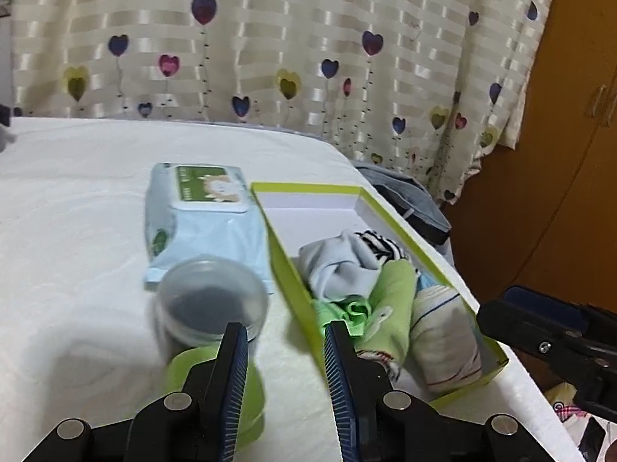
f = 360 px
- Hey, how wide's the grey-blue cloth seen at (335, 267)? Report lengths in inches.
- About 2.1 in.
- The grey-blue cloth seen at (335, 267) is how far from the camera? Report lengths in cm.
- Its depth is about 26.1 cm.
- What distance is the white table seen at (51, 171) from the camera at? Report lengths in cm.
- Close to 38.1 cm.
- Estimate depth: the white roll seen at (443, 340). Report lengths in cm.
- It's roughly 23.5 cm from the lens.
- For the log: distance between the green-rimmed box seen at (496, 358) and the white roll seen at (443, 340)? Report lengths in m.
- roughly 0.080 m
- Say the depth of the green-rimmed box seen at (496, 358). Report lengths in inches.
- Somewhere near 10.3 in.
